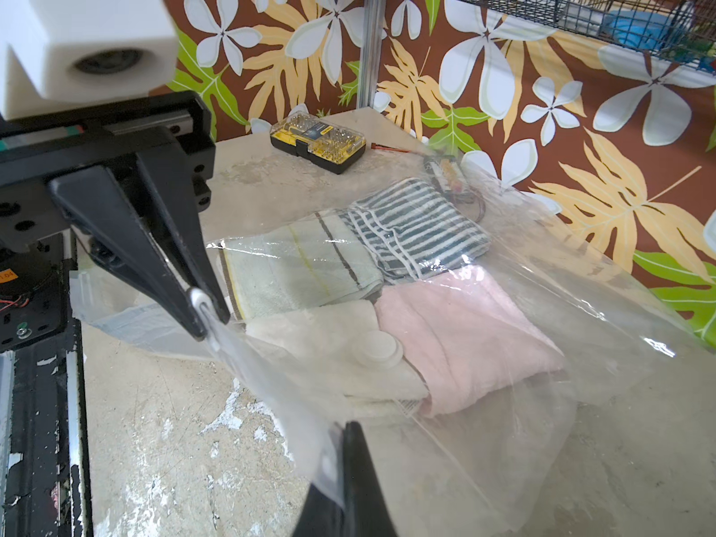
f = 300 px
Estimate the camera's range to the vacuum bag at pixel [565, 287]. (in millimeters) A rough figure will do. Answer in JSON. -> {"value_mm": 484}
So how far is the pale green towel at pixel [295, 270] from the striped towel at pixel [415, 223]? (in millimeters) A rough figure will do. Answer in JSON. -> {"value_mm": 214}
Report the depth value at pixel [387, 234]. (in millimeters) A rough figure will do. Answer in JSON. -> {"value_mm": 500}
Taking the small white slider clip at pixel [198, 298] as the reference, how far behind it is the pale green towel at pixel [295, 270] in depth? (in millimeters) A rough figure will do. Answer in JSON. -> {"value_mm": 312}
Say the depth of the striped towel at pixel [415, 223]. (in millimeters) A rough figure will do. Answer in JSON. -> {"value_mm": 513}
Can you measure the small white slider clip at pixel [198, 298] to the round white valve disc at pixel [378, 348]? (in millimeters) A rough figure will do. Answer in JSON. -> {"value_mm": 264}
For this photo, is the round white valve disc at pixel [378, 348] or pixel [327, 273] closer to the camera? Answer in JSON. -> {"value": "round white valve disc at pixel [378, 348]"}
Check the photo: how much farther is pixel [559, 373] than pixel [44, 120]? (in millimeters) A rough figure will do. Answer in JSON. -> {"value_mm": 279}
